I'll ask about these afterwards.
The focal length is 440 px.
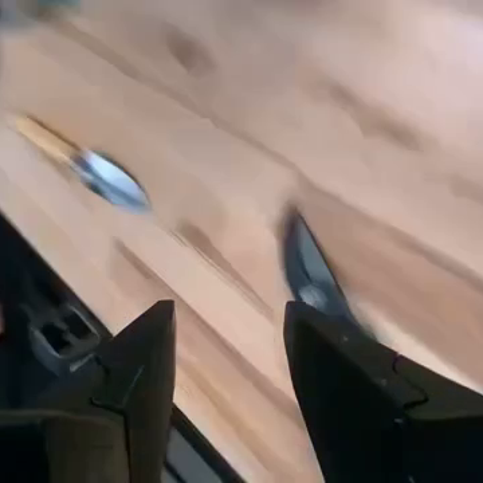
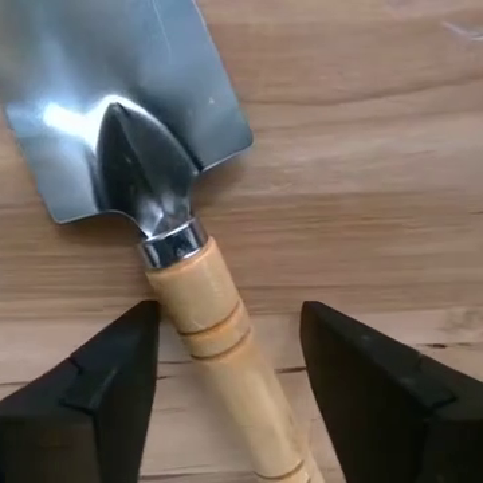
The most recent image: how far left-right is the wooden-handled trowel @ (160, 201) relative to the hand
left 18 mm

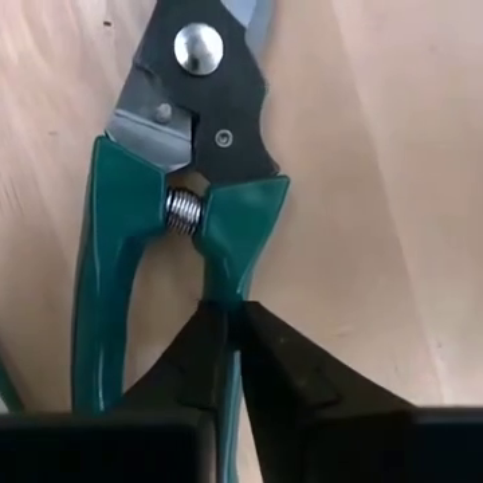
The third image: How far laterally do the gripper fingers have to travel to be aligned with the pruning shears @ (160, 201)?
left 19 mm

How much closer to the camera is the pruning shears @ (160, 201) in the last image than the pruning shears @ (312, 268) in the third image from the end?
144 mm

